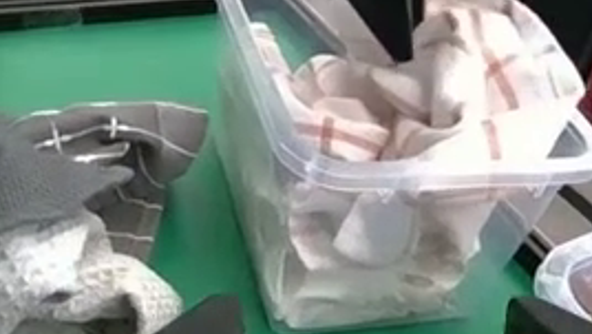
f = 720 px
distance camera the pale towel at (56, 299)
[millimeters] Somewhere near 303 millimeters.
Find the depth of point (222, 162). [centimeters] Close to 53.4 centimeters.
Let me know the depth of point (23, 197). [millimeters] 299 millimeters from the camera.
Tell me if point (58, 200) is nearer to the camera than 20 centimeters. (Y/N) N
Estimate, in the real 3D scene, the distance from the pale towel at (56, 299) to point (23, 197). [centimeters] approx 4.5 centimeters
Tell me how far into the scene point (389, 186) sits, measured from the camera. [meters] The camera is 0.343 meters from point (389, 186).
